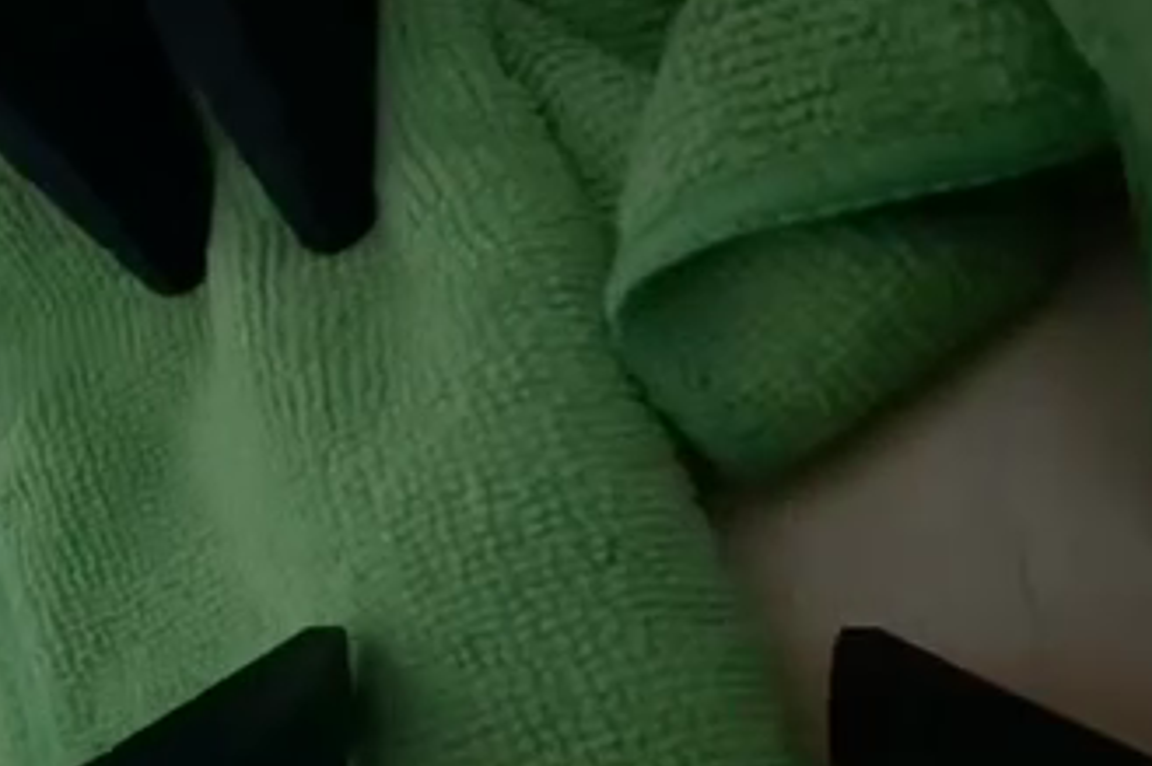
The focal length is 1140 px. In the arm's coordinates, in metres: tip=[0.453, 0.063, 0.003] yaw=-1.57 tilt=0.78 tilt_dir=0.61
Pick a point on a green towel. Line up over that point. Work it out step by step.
Green towel: at (576, 697)
Spot straight below the gripper: (617, 694)
Offset right in the image ≈ 0.002 m
Offset up in the image ≈ -0.001 m
Image right, in the arm's axes = (cos(yaw), sin(yaw)) = (cos(-1.57), sin(-1.57)) = (0.001, -1.000)
Image up, in the arm's axes = (-sin(yaw), cos(yaw)) = (1.000, 0.001)
Move = offset right × image right + offset up × image up = 0.002 × (0.001, -1.000) + (-0.001) × (1.000, 0.001) = (-0.001, -0.002) m
Goal = tip + move = (0.453, 0.063) + (-0.001, -0.002) = (0.452, 0.061) m
Distance to move = √((-0.001)² + (-0.002)²) = 0.002 m
Lined up before the move (within 0.02 m)? 0.002 < 0.02, so yes
